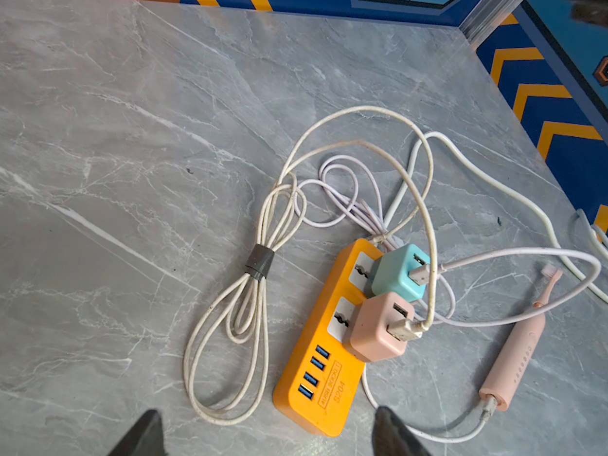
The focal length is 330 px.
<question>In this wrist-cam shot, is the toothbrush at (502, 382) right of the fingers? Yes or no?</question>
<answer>Yes</answer>
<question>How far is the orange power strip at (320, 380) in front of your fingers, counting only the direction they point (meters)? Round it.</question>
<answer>Looks like 0.11 meters.</answer>
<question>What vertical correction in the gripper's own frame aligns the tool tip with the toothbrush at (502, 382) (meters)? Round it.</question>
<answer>The up/down offset of the toothbrush at (502, 382) from the tool axis, in the end effector's frame, is 0.17 meters down.</answer>
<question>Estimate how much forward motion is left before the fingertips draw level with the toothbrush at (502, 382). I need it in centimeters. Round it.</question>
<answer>That'd be 16 centimeters.</answer>
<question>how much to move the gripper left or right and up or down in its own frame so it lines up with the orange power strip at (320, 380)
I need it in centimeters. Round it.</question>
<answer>The gripper should go 4 centimeters to the right and 11 centimeters down.</answer>
